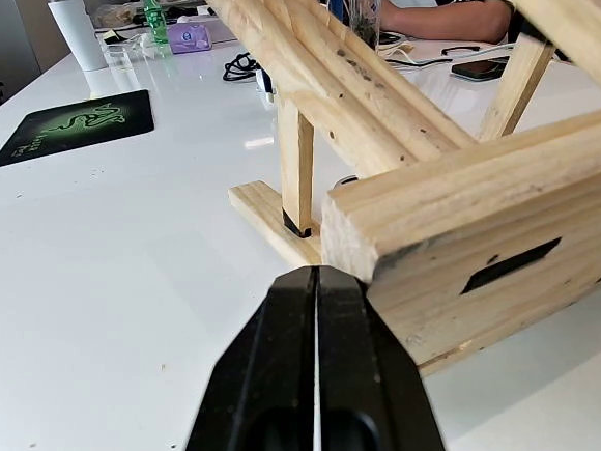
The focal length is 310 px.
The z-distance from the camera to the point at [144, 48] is 1121 mm.
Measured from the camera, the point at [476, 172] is 90 mm away.
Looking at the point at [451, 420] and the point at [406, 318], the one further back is the point at [451, 420].
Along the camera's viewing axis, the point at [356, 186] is 91 mm out.
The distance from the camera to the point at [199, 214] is 329 mm.
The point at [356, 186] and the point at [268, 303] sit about 41 mm from each other.
